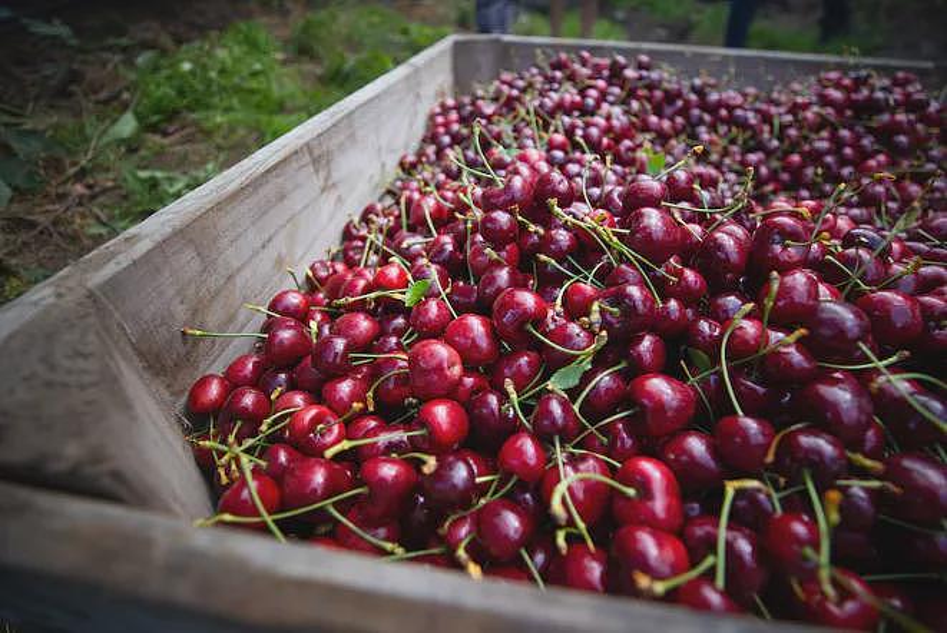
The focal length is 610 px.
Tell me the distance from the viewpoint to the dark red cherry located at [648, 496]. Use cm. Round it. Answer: approximately 18 centimetres
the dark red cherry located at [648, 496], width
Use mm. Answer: approximately 24 millimetres
